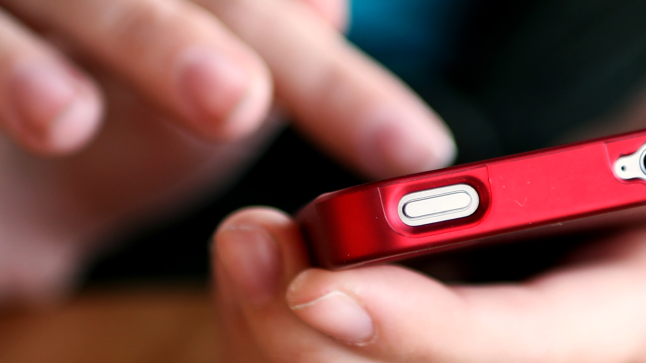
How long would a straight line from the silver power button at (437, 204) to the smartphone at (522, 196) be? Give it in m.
0.01
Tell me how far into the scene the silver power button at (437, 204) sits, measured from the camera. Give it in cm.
12
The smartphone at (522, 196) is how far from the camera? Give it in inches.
5
